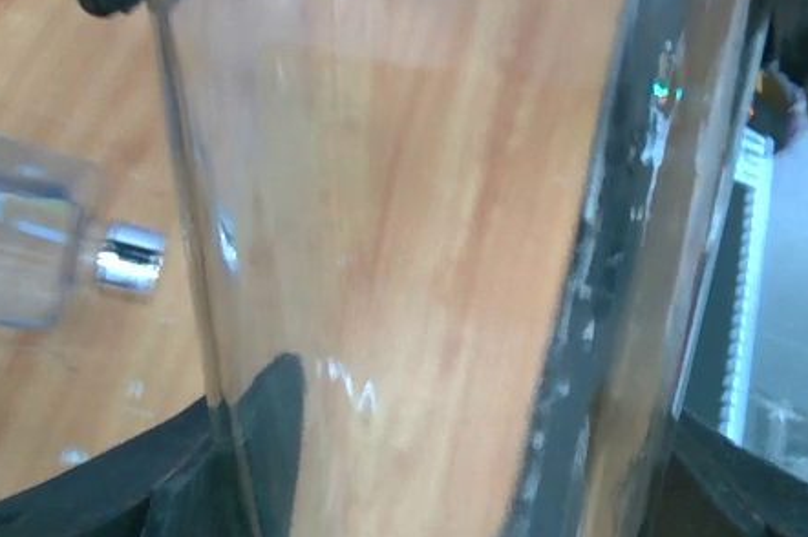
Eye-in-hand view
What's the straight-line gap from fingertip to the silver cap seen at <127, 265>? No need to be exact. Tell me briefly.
Estimated at 225 millimetres.
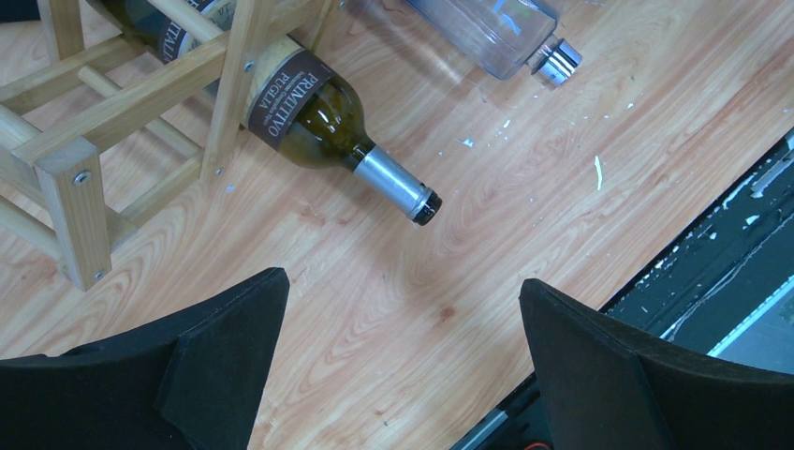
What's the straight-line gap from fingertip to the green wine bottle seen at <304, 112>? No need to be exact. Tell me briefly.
Estimated at 170 millimetres.
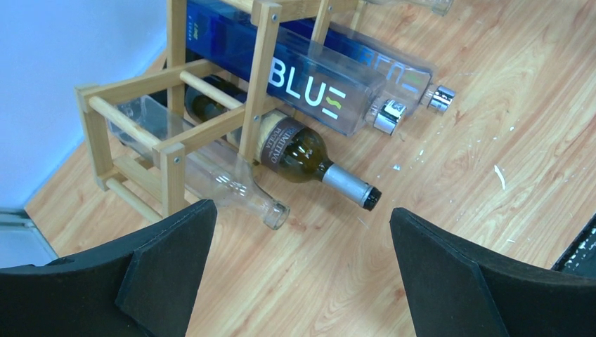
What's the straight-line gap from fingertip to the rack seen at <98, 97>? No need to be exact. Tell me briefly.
Estimated at 249 millimetres.
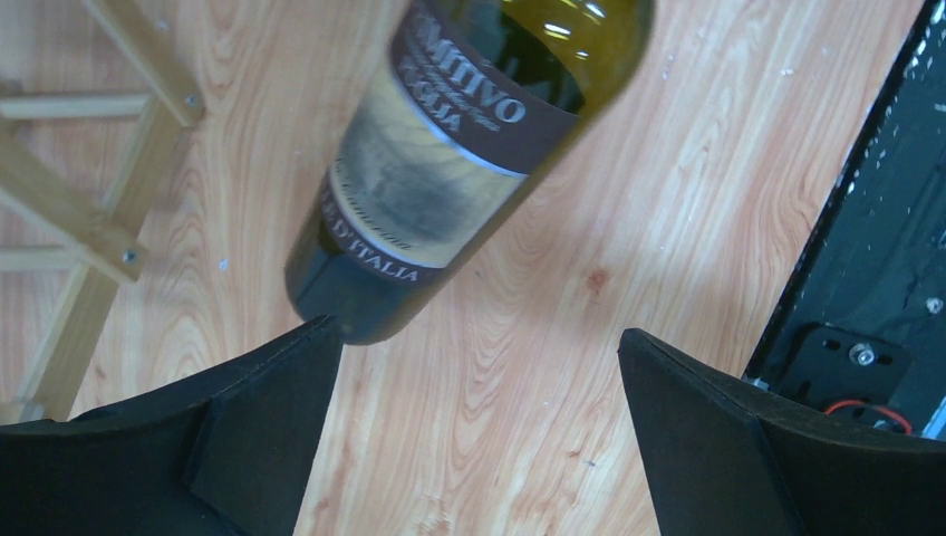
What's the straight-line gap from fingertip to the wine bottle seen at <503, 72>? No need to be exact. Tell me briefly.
Estimated at 78 millimetres.
